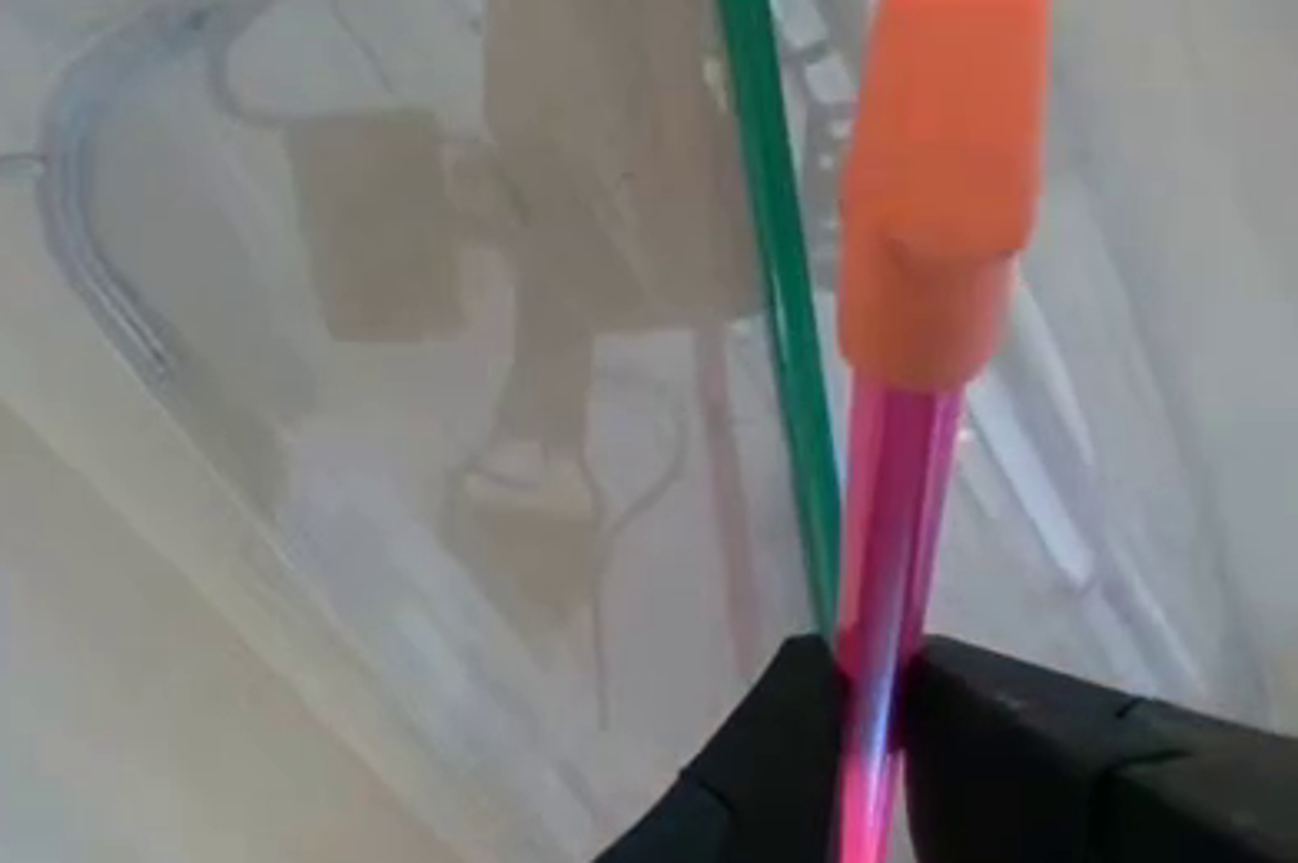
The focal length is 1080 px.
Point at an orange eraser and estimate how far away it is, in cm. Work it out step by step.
Position in the image: (941, 177)
Opposite edges: (848, 162), (1040, 175)
Span in the image = sqrt((1040 - 848)^2 + (175 - 162)^2) = 192 px
Actual span ≈ 1.0 cm
Distance from the camera = focal length * actual span / span in the image = 1080 * 1.0 / 192 = 5.6 cm
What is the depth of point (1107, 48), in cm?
17.0
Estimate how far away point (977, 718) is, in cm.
8.1
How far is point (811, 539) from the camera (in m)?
0.198
